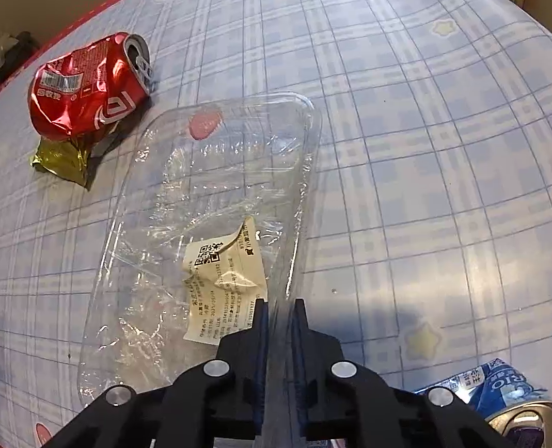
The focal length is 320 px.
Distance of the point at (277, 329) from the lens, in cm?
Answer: 14.1
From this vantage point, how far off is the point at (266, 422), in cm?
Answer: 12.7
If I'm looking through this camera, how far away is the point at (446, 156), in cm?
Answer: 14.2
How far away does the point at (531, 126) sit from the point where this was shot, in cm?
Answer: 11.6
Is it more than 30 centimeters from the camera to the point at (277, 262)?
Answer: No.
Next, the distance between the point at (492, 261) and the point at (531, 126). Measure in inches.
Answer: 2.9
